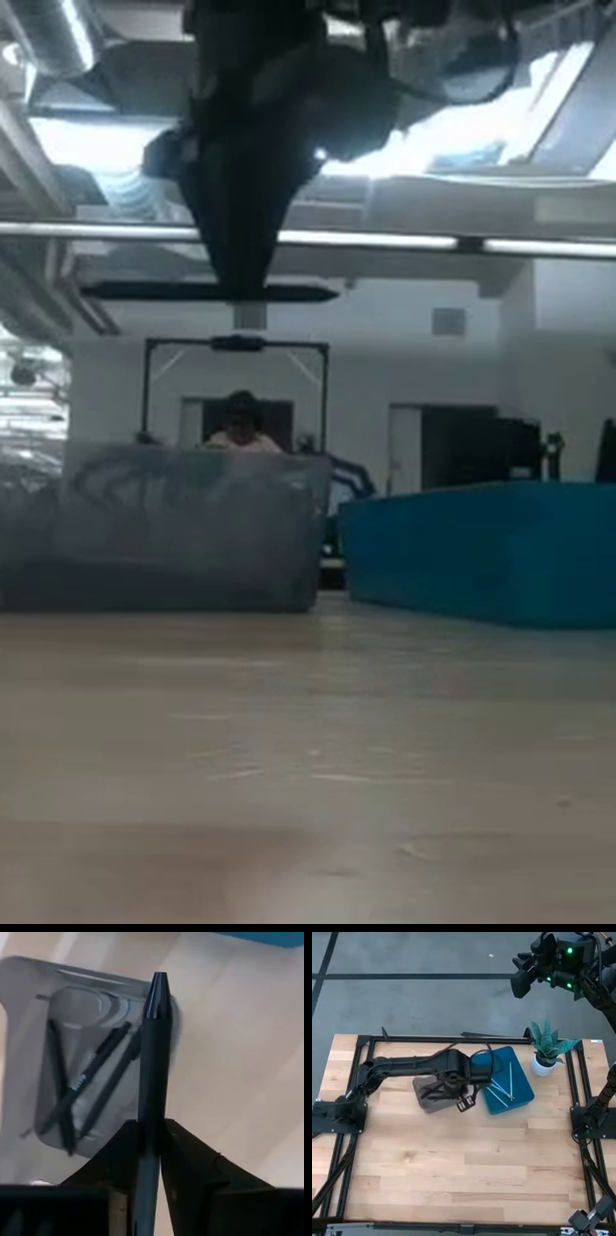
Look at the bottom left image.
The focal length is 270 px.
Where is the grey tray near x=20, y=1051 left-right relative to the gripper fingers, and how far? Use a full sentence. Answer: The side-to-side move that centers the gripper on the grey tray near x=20, y=1051 is 106 mm to the left.
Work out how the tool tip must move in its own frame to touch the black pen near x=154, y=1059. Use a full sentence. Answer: Reaching the black pen near x=154, y=1059 means the fingers travel 1 mm to the right, 32 mm up and 3 mm back.
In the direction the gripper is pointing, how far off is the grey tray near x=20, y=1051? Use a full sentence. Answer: The grey tray near x=20, y=1051 lies ahead of the gripper tips, along the gripper axis, by 152 mm.
